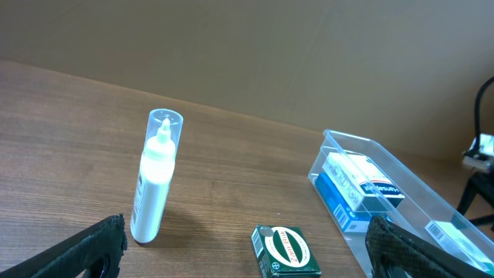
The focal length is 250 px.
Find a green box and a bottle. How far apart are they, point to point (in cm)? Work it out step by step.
Green box: at (285, 258), depth ≈ 27.3 cm
Bottle: at (157, 168), depth ≈ 21.9 cm
Gap across the image ≈ 16.0 cm
Depth gap = 27.3 − 21.9 = 5.4 cm
Total distance = √(gap across the image² + depth gap²) = √(16.0² + 5.4²) = 16.9 cm
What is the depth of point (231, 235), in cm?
30.9
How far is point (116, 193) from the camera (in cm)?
30.7
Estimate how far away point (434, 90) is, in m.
0.70
